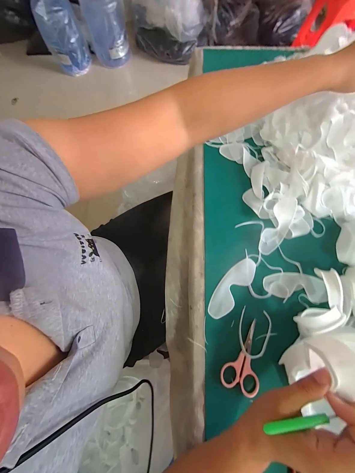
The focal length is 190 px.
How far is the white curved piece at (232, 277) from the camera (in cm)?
34.8
